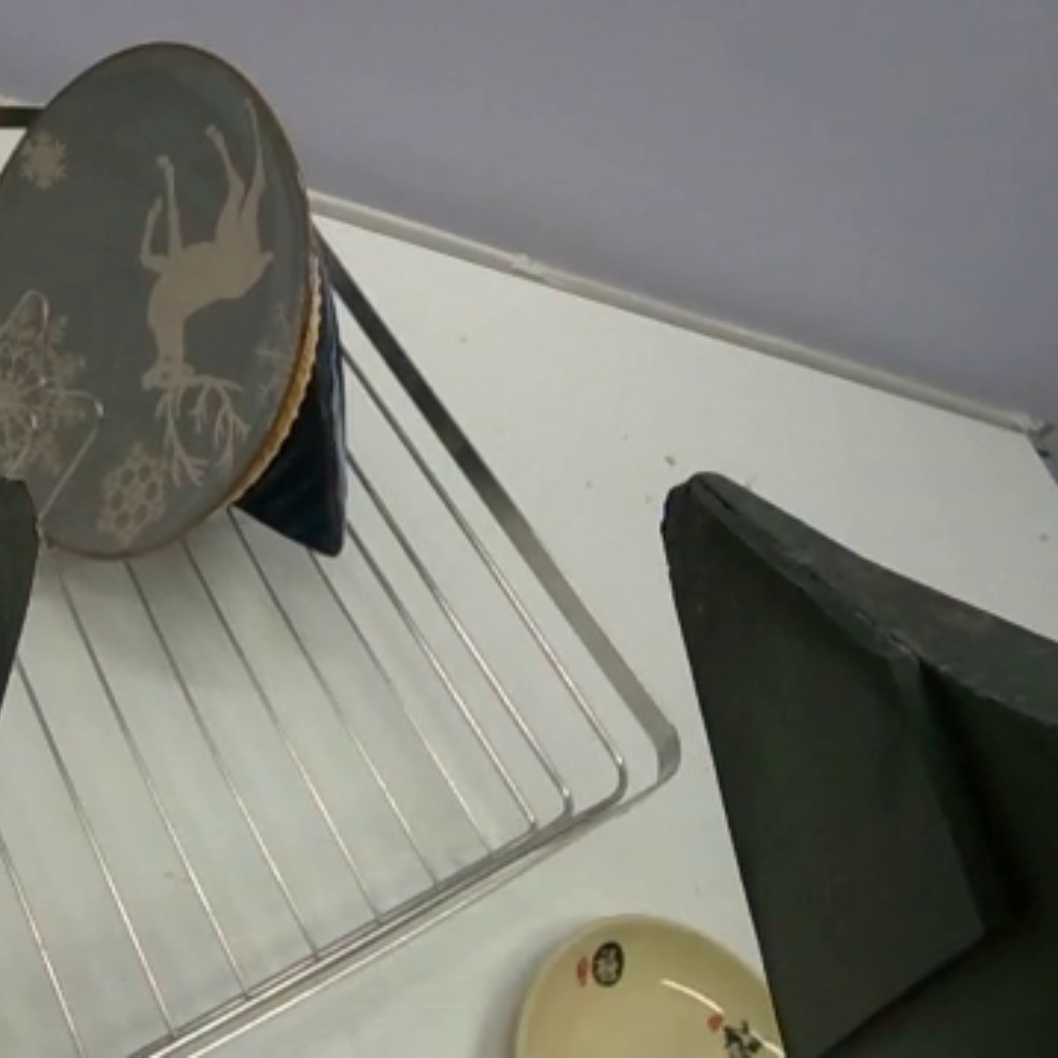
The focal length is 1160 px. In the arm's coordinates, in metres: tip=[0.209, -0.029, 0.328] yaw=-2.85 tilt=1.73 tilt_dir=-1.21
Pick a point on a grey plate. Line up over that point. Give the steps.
Grey plate: pixel (151, 299)
Spot straight below the gripper: below the image
Offset right in the image ≈ -0.014 m
Offset up in the image ≈ 0.275 m
Image right, in the arm's axes = (cos(yaw), sin(yaw)) = (cos(-2.85), sin(-2.85)) = (-0.958, -0.287)
Image up, in the arm's axes = (-sin(yaw), cos(yaw)) = (0.287, -0.958)
Move = offset right * image right + offset up * image up = -0.014 * (-0.958, -0.287) + 0.275 * (0.287, -0.958) = (0.092, -0.259) m
Goal = tip + move = (0.209, -0.029) + (0.092, -0.259) = (0.301, -0.288) m
Distance to move = sqrt(0.092^2 + (-0.259)^2) = 0.275 m
Lined up before the move (within 0.02 m)? 0.275 >= 0.02, so no
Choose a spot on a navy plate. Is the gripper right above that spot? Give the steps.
Navy plate: pixel (305, 470)
Spot straight below the gripper: below the image
Offset right in the image ≈ 0.068 m
Offset up in the image ≈ 0.241 m
Image right, in the arm's axes = (cos(yaw), sin(yaw)) = (cos(-2.85), sin(-2.85)) = (-0.958, -0.287)
Image up, in the arm's axes = (-sin(yaw), cos(yaw)) = (0.287, -0.958)
Move = offset right * image right + offset up * image up = 0.068 * (-0.958, -0.287) + 0.241 * (0.287, -0.958) = (0.004, -0.250) m
Goal = tip + move = (0.209, -0.029) + (0.004, -0.250) = (0.213, -0.279) m
Distance to move = sqrt(0.004^2 + (-0.250)^2) = 0.250 m
Lined up (within 0.02 m)? 0.250 >= 0.02, so no
